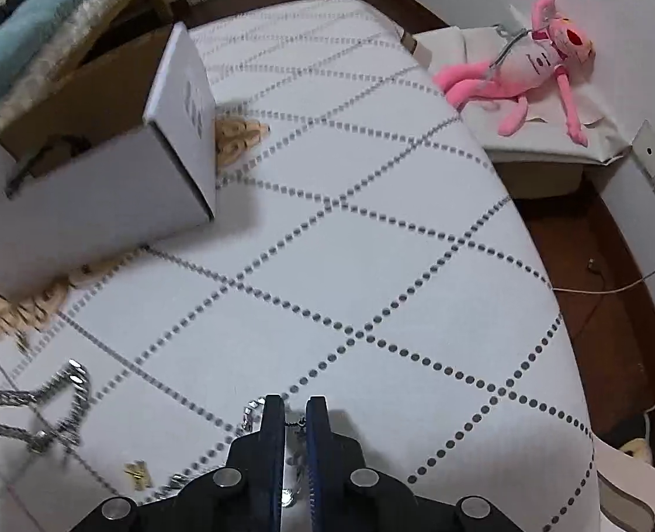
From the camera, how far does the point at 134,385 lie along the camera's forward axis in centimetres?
13.8

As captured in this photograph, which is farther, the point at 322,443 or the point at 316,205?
the point at 316,205

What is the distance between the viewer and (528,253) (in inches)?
5.80

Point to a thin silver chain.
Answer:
(288,499)

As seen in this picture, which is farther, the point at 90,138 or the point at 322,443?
the point at 90,138

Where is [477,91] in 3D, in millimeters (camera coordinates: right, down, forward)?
(271, -319, 555)

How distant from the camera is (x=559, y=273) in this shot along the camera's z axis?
0.59 metres

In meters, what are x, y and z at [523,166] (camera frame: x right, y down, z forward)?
(0.329, -0.176, 0.527)

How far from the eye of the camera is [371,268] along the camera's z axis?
15.3 cm

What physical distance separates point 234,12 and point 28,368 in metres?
1.81

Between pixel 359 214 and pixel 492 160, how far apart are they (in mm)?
446

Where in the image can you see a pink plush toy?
(531, 70)

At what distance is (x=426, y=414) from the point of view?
0.12 meters

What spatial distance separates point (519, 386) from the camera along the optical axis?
121 millimetres

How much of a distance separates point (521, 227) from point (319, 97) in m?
0.14

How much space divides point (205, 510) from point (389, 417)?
8.2 centimetres

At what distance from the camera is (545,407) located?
0.375 feet

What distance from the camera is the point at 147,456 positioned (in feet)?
0.40

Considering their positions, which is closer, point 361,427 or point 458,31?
point 361,427

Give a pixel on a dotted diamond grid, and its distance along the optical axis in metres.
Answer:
(356, 245), 0.159 metres
